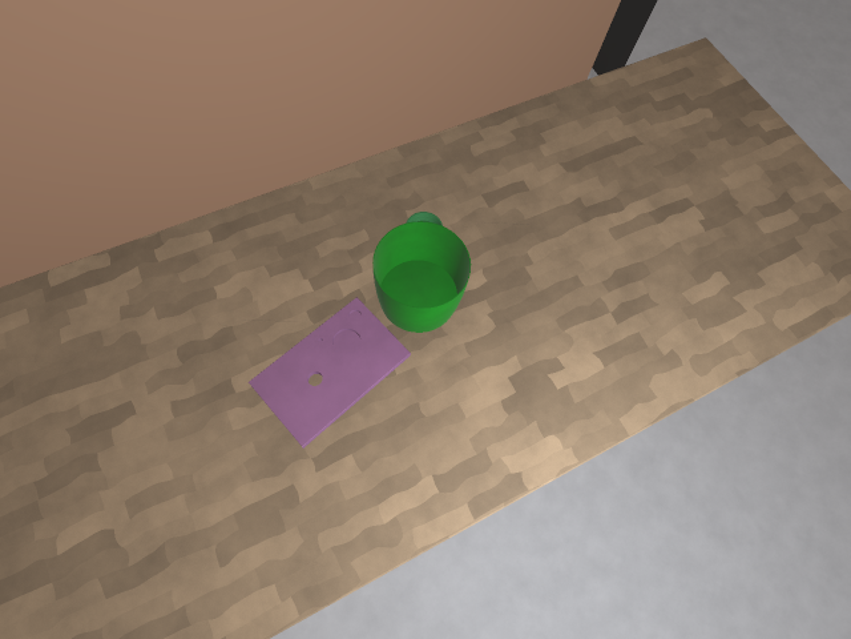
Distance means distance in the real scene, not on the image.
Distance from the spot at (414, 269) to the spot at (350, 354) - 6.4 in
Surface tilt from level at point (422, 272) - 0 degrees
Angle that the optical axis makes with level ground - 67 degrees
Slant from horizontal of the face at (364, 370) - 0 degrees
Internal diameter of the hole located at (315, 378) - 0.8 in
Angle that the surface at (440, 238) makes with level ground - 88 degrees
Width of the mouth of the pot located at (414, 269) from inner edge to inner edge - 4.9 in
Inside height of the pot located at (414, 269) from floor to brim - 3.7 in
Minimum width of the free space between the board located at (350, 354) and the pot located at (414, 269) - 0.5 in
